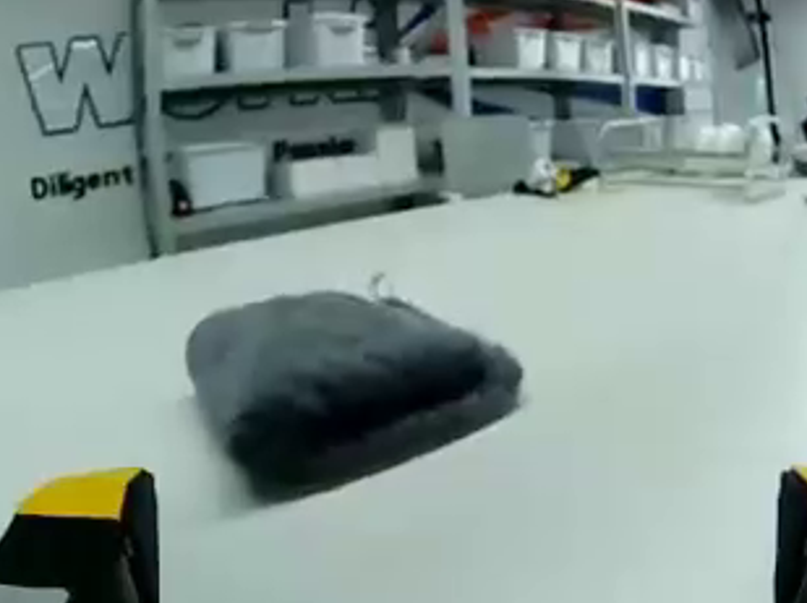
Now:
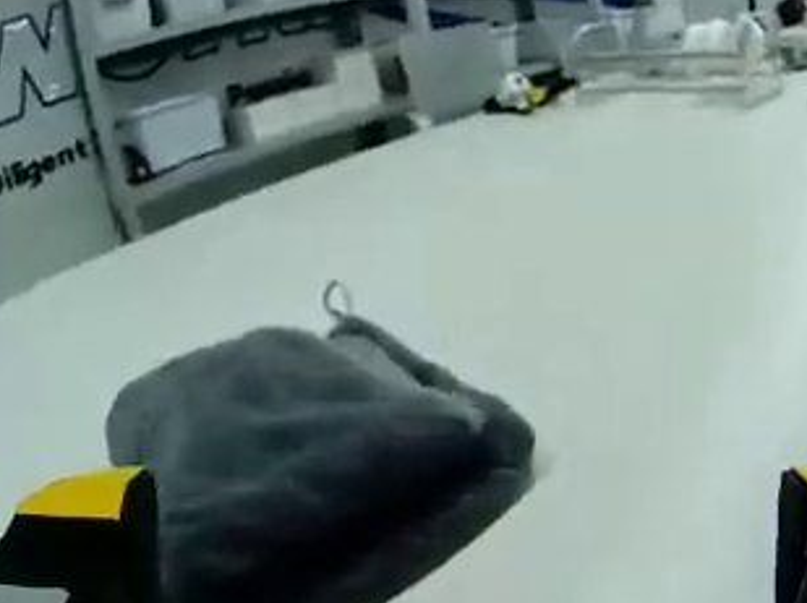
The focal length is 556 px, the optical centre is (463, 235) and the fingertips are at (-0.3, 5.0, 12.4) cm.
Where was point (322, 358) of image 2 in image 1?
[369, 309]
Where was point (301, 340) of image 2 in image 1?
[354, 299]
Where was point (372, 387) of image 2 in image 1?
[409, 323]
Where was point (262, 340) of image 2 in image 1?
[322, 297]
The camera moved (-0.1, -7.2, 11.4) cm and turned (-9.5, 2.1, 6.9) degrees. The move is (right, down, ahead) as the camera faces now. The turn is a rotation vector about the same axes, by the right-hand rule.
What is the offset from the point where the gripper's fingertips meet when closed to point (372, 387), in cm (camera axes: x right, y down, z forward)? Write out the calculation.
Match in image 1: (409, 323)
Lens distortion: small
Without the rotation = (409, 323) rotated by (9.5, -2.1, -6.9) degrees = (395, 237)
Disparity in y = 237 − 387 = -150 px
Pixels from centre = 237 − 235 = 2 px
Depth = (focal length × move down − pixels from centre × move ahead) / disparity = (556 × (-7.2) − 2 × 11.4) / (-150) = (-4003.2 − 22.8) / (-150) = -4026 / (-150) = 26.8 cm
Right of the camera ≈ -4.6 cm
Down from the camera ≈ 7.6 cm
Offset = (right, down, depth) − fingertips = (-4.6, 7.6, 26.8) − (-0.3, 5.0, 12.4) = (-4.3, 2.6, 14.4) cm
Would the fingertips close on that exact spot? no
